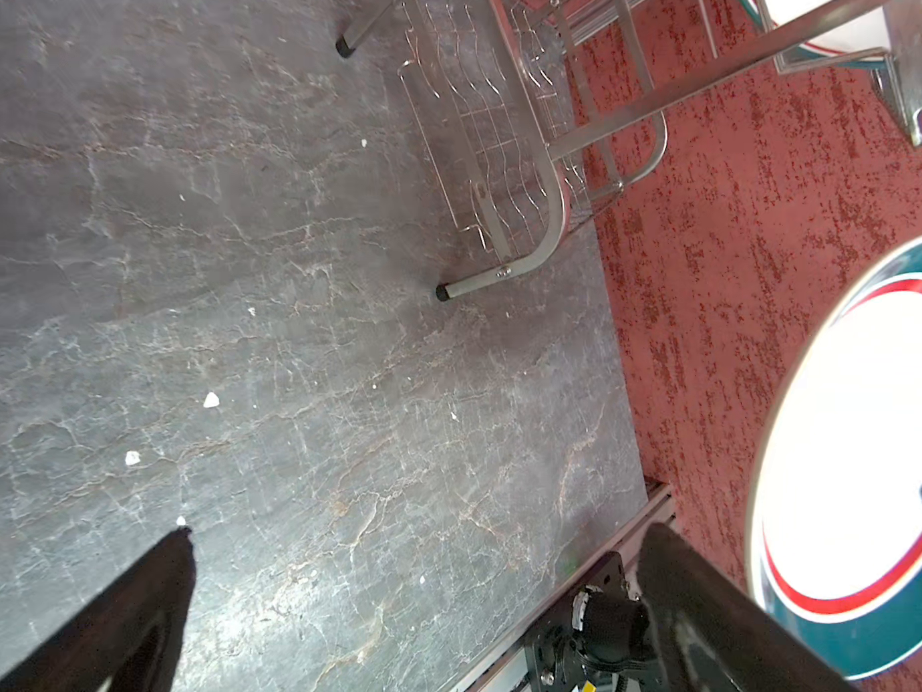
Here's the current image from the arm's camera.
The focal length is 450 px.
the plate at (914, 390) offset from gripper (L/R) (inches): right: 9.8
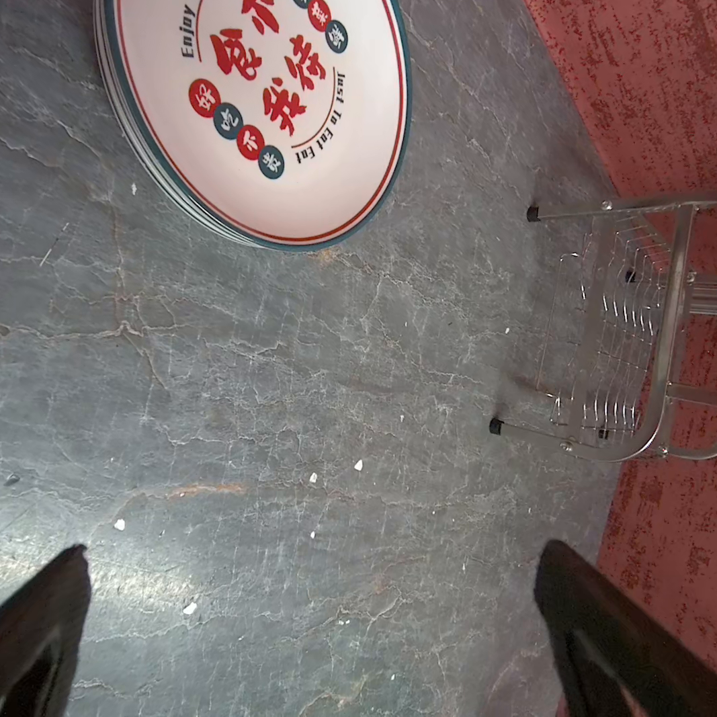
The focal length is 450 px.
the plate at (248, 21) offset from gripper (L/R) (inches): left: 1.4
